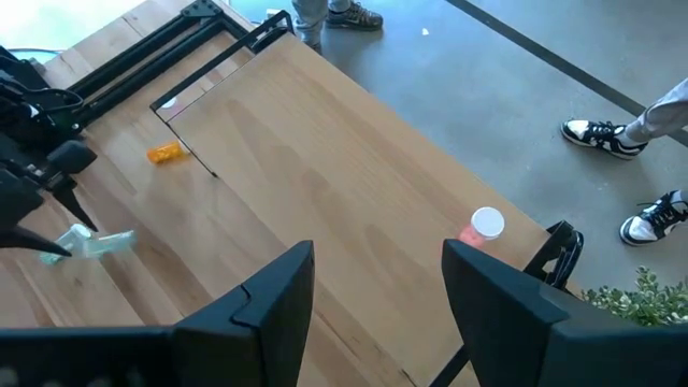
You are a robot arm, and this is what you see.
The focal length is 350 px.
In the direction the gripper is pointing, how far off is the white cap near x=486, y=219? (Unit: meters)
About 0.171 meters
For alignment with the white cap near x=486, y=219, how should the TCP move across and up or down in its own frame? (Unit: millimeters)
Right by 103 millimeters / down by 68 millimeters
